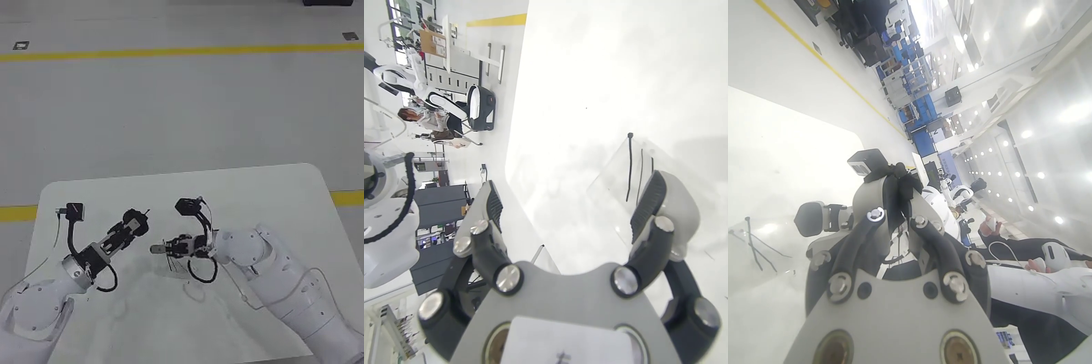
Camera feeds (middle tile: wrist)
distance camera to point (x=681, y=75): 13 centimetres.
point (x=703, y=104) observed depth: 12 centimetres.
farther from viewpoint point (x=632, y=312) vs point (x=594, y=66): Point (x=594, y=66).
